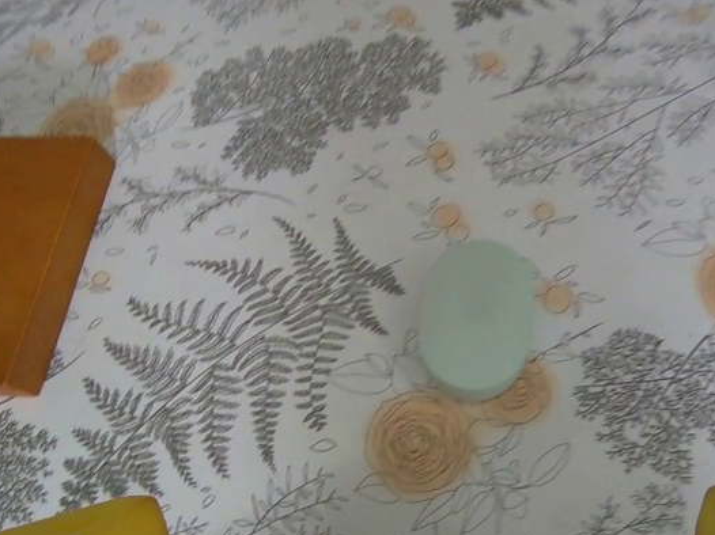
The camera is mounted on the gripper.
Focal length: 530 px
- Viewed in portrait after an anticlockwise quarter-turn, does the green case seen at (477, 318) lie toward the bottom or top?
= top
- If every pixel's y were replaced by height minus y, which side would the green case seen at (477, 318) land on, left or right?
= right
